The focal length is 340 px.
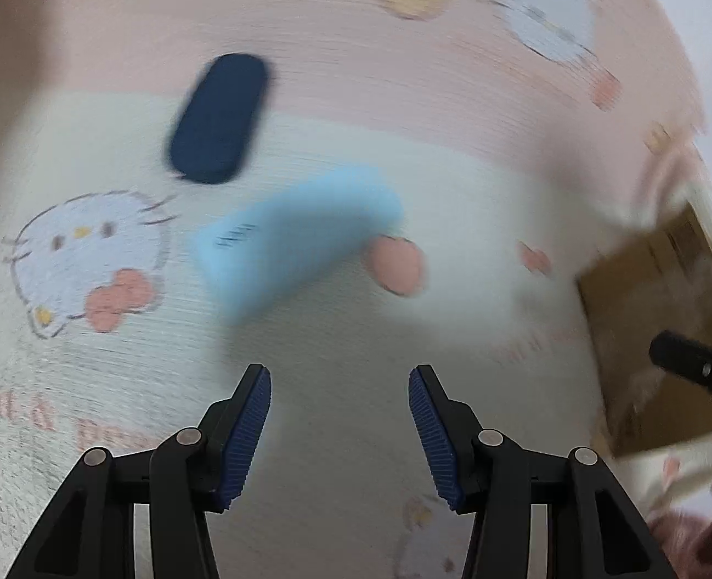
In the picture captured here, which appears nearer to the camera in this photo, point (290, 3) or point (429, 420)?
point (429, 420)

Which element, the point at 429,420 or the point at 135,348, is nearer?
the point at 429,420

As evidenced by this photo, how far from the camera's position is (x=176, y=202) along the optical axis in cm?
21.1

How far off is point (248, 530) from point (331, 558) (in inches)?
2.18

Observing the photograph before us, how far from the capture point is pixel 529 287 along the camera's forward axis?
33.2 centimetres

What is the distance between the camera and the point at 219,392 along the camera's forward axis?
0.597ft

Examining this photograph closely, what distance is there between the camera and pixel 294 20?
0.24 metres

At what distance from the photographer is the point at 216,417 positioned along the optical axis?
0.281 feet

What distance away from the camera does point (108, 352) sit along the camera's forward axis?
0.16 metres

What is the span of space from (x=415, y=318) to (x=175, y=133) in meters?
0.24

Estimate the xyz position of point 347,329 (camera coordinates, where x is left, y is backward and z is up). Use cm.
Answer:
(0.6, -23.4, -2.8)

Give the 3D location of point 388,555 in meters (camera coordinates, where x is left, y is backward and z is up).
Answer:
(-0.023, -0.176, -0.180)

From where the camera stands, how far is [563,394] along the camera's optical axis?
0.958 feet

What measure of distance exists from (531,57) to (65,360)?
534 millimetres

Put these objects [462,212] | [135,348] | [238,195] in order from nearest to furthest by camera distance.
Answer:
[135,348] → [238,195] → [462,212]

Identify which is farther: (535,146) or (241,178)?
(535,146)

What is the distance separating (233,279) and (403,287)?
0.424ft

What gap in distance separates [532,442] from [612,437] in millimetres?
167

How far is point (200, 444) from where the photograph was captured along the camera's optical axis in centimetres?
7.2

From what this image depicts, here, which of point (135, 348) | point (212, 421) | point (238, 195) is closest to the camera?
point (212, 421)

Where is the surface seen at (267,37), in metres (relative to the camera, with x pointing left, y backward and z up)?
(0.084, -0.251, 0.244)

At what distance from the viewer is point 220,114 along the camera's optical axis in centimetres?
22.4

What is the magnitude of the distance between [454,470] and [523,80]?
42.6 cm
